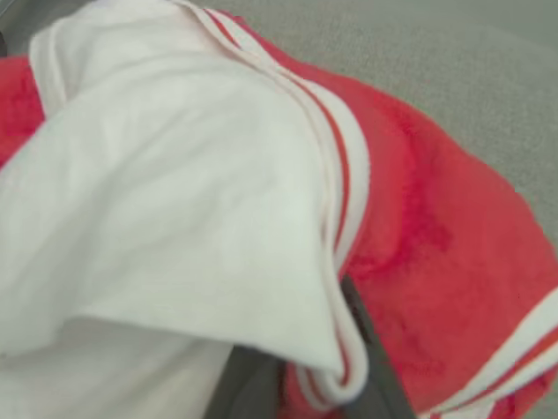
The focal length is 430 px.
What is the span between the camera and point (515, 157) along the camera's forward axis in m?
0.218

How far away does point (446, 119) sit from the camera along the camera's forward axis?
22.8cm

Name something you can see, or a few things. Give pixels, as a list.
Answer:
- garment [440,235]

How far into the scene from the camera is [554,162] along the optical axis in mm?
219

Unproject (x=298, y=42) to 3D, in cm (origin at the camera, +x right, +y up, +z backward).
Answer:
(1.1, 9.8, -25.8)

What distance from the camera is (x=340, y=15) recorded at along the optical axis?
0.273m

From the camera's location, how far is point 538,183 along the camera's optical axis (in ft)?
0.686

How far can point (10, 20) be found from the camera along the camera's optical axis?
71.2cm

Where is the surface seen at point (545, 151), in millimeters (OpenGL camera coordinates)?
(142, 31, -223)

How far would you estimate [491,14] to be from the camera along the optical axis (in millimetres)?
531

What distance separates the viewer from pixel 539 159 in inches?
8.64
